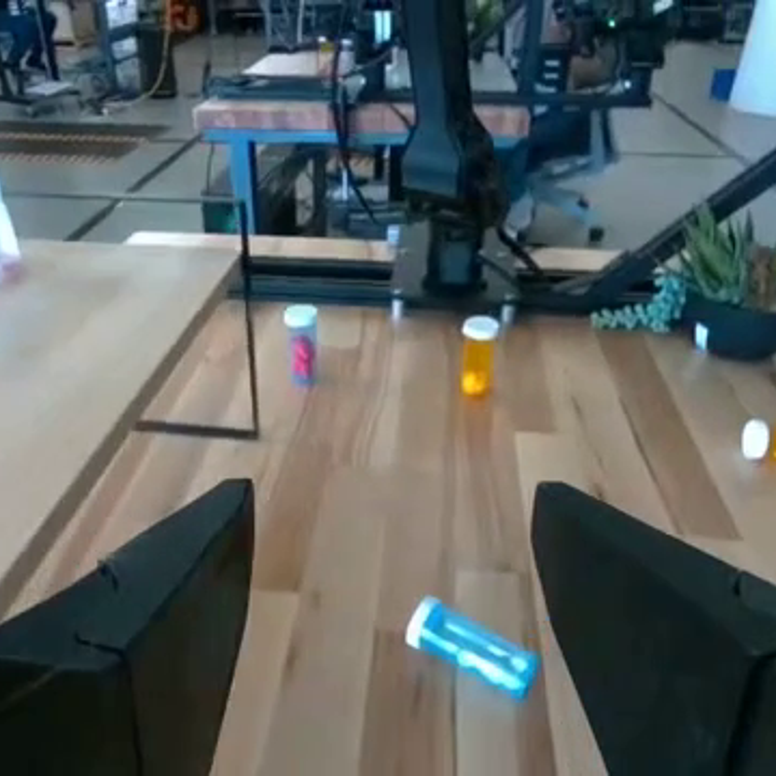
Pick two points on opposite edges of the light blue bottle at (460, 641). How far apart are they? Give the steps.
Real span ≈ 6.5 cm
Edge pixels: (411, 617), (533, 677)
Span in pixels = √((533 - 411)² + (677 - 617)²) = 136 px
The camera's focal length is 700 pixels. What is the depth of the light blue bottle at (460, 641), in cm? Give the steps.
Distance from the camera = focal length · real span / span in pixels = 700 · 6.5 / 136 = 33.5 cm
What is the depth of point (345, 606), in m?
0.390
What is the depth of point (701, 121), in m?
4.344
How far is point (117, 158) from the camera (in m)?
3.992
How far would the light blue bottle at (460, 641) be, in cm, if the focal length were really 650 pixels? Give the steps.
Distance from the camera = focal length · real span / span in pixels = 650 · 6.5 / 136 = 31.1 cm
